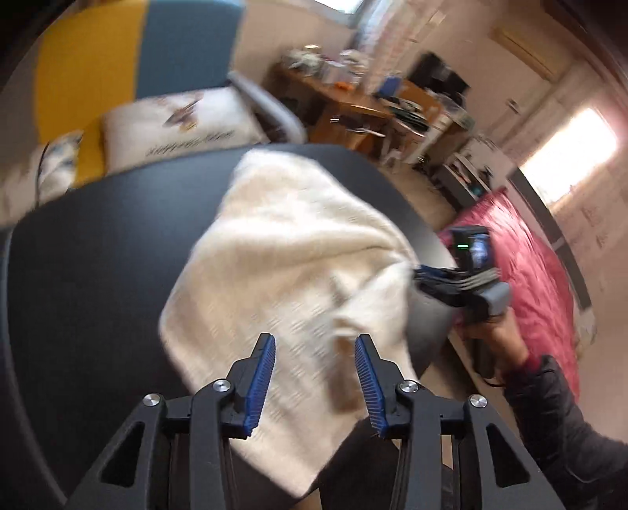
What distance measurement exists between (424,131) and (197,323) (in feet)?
6.438

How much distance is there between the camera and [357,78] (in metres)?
1.030

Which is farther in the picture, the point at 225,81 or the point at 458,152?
the point at 458,152

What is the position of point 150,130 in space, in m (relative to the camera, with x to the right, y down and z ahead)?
(-0.488, -0.428, 0.502)

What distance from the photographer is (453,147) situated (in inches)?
84.74

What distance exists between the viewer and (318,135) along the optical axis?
3.617ft

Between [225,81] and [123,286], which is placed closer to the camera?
[123,286]

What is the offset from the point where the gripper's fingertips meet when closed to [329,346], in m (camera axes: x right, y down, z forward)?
(0.022, 0.060, 0.178)

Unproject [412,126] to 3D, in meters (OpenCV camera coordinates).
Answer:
(0.725, -1.080, 1.428)

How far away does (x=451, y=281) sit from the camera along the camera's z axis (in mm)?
310

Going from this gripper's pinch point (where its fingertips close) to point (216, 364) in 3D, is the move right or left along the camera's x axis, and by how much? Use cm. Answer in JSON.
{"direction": "left", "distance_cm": 11.1}

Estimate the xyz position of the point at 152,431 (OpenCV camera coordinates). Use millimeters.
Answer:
(-52, 51, 52)

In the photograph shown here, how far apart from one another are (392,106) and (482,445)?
1.829m

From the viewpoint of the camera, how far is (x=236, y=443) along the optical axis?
0.688 feet

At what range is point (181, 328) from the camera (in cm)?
24.7

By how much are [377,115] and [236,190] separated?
1.138m

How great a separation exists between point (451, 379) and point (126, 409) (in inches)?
55.54

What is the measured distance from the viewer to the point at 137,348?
0.718 feet

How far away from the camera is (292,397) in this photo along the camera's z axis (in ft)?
0.857

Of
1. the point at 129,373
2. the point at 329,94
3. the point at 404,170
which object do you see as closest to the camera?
the point at 129,373

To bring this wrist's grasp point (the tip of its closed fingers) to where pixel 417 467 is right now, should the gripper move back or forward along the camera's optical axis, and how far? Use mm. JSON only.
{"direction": "back", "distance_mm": 84}

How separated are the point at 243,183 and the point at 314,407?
356 mm

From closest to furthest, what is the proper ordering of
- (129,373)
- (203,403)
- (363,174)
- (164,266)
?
(203,403) < (129,373) < (164,266) < (363,174)

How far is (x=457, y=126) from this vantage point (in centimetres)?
197.7

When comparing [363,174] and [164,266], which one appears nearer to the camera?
[164,266]

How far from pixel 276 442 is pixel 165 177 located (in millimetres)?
443

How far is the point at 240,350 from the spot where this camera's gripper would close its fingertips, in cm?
17.1
